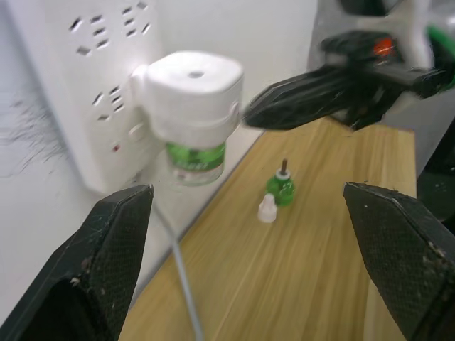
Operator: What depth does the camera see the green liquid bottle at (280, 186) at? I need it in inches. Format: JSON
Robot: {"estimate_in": 15.5}
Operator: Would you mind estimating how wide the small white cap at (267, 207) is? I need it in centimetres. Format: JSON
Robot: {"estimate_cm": 2.4}
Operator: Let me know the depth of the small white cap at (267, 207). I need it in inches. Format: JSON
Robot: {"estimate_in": 14.6}
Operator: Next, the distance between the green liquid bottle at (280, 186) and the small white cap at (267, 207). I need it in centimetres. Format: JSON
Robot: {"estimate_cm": 4.1}
